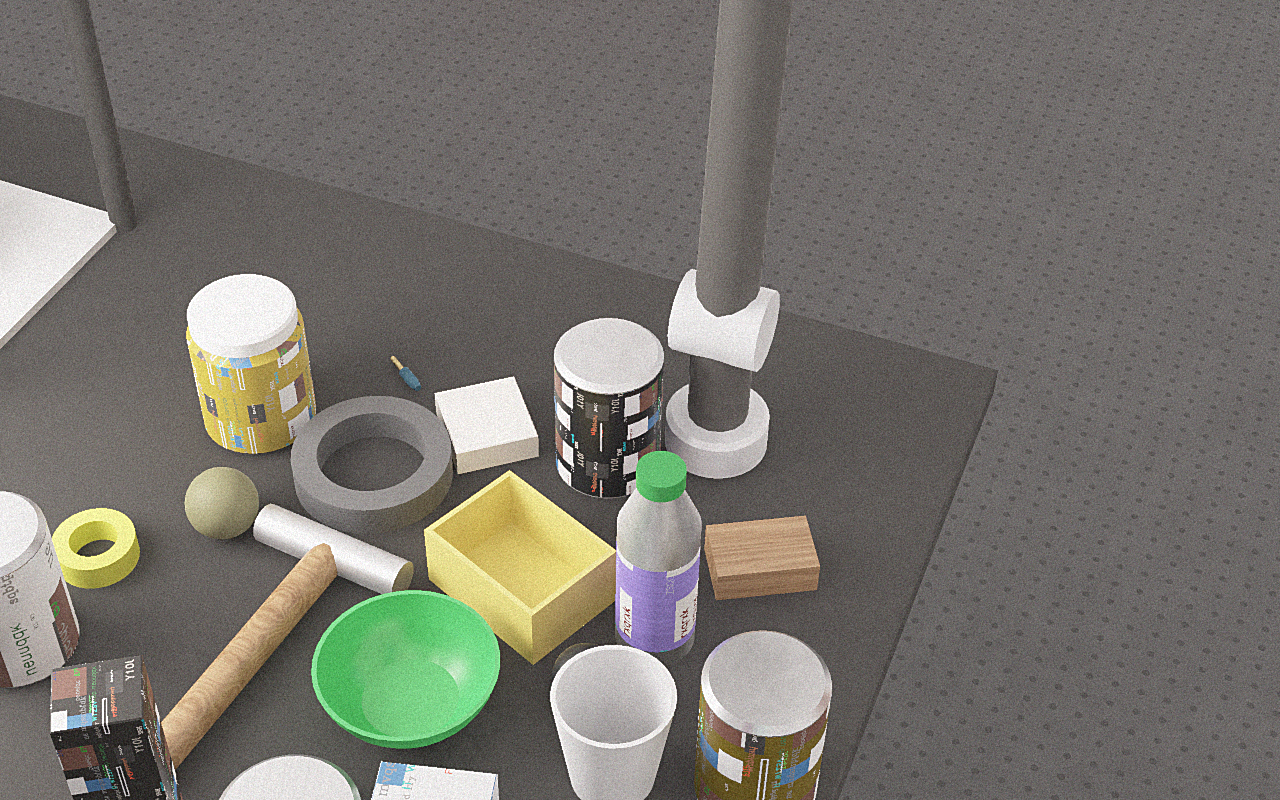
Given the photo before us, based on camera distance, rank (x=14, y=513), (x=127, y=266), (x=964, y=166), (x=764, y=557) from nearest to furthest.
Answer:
1. (x=14, y=513)
2. (x=764, y=557)
3. (x=127, y=266)
4. (x=964, y=166)

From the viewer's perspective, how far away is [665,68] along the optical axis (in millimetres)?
2782

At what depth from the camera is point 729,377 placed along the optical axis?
1228mm

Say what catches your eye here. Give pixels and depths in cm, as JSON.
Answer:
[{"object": "plug", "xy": [407, 375], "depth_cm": 133.8}]

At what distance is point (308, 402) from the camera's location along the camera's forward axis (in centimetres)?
128.7

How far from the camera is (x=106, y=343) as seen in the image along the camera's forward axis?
136.9 cm

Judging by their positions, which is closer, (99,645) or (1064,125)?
(99,645)

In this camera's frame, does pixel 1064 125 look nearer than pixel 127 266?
No

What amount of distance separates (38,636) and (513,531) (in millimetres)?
315

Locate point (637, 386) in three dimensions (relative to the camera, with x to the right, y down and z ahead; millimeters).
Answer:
(-2, -9, 1192)

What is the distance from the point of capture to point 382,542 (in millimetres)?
1231

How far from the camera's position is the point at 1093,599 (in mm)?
2039

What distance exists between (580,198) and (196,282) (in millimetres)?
1171

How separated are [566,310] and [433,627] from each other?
1.113 ft

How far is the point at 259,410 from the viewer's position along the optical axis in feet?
4.11

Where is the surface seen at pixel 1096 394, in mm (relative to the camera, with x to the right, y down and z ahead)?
(576, -7, 2279)

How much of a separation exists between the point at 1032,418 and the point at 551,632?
4.022ft

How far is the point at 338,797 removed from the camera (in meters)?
1.04
